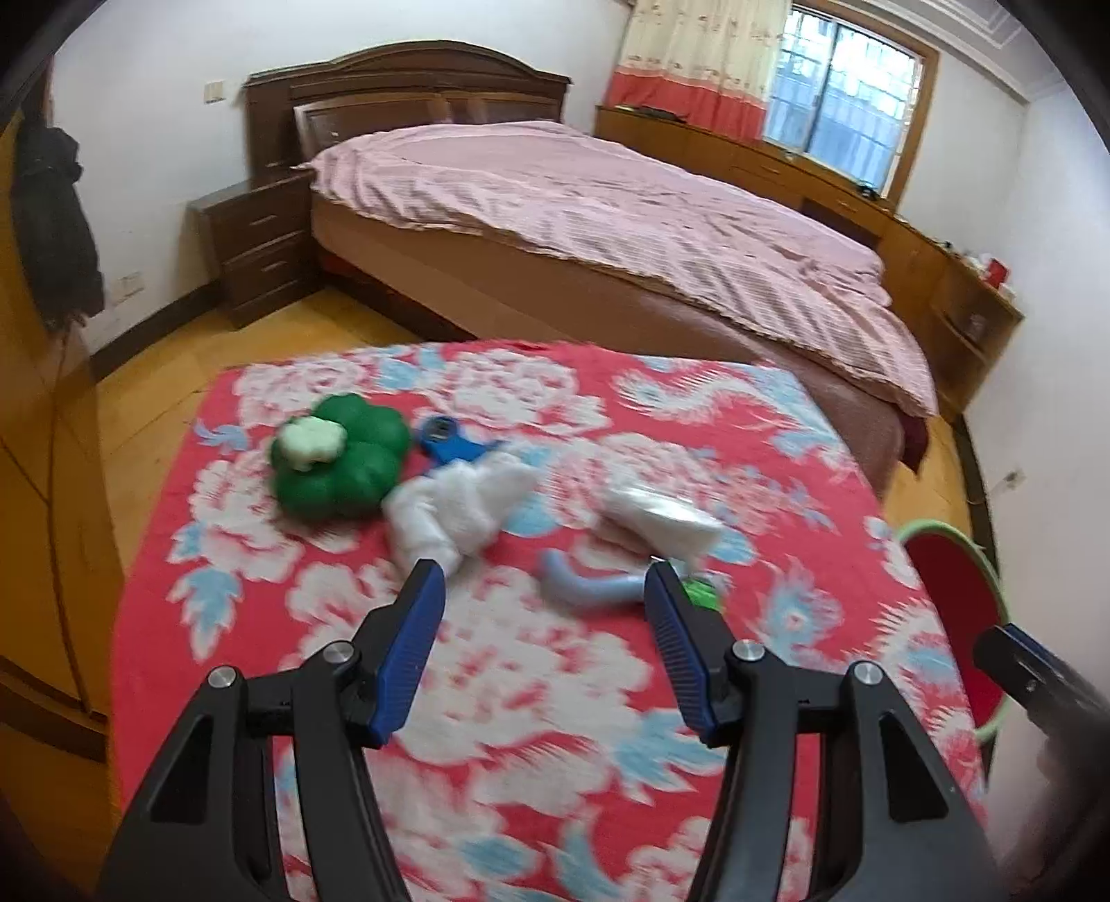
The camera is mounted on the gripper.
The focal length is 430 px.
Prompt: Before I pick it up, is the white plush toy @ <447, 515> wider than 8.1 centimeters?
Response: no

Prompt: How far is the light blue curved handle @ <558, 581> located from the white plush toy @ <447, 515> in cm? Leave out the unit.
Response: 6.2

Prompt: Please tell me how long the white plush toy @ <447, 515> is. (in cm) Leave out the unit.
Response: 8.1

